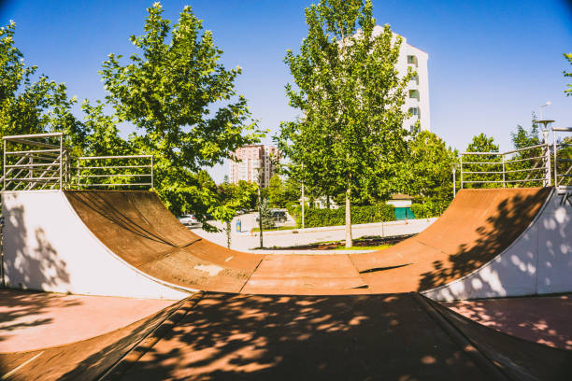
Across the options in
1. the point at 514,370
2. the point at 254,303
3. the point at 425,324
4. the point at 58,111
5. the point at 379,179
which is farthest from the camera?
the point at 379,179

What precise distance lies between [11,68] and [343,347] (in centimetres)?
1871

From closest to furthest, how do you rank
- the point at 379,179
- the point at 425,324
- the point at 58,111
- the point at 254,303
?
the point at 425,324 < the point at 254,303 < the point at 58,111 < the point at 379,179

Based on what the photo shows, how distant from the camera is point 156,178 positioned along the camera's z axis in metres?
10.8

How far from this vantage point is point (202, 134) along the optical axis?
453 inches

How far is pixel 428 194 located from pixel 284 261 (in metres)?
39.7

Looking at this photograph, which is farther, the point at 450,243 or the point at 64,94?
the point at 64,94

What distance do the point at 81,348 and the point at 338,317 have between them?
3860 mm

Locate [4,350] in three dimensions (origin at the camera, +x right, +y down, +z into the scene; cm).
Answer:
(-421, 239, 420)

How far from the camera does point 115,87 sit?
10.6 m

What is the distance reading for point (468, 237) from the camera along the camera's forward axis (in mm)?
7414

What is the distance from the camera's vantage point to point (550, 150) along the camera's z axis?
718 cm

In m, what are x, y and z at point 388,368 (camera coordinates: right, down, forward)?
(1.13, 1.97, 3.12)

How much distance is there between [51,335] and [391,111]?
55.5 ft

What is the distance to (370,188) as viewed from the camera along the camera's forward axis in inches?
606

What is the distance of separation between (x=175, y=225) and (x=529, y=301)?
926 cm

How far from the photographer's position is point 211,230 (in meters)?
13.0

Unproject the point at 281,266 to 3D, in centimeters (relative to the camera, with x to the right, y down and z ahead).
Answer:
(-12, 221, 816)

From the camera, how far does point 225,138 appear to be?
11281 millimetres

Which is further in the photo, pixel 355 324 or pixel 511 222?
pixel 511 222

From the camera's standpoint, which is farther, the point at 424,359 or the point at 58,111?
the point at 58,111

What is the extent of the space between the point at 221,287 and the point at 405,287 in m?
4.01

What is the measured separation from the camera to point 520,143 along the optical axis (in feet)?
232
